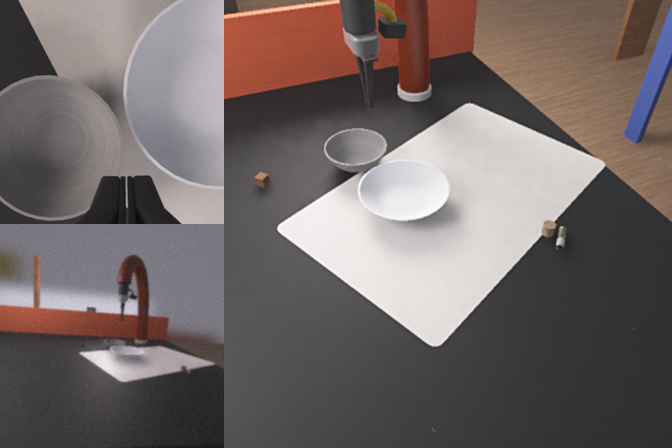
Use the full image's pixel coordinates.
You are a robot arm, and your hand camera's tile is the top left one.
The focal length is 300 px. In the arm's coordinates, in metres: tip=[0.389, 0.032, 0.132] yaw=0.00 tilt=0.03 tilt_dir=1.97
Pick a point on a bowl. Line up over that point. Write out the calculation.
Bowl: at (48, 146)
Going straight down, the gripper lands at: (127, 119)
Gap right in the image: about -0.081 m
Gap up in the image: about -0.026 m
Image right, in the arm's axes = (cos(yaw), sin(yaw)) = (cos(0.00), sin(0.00)) = (1.000, 0.000)
Image up, in the arm's axes = (-sin(yaw), cos(yaw)) = (0.000, 1.000)
Move = gap right * image right + gap up * image up = -0.081 * (1.000, 0.000) + (-0.026) * (0.000, 1.000) = (-0.081, -0.026) m
Target = tip + move = (0.389, 0.032) + (-0.081, -0.026) = (0.308, 0.006) m
Length of the move = sqrt((-0.081)^2 + (-0.026)^2) = 0.085 m
Lined up before moving (within 0.02 m)? 0.085 >= 0.02, so no
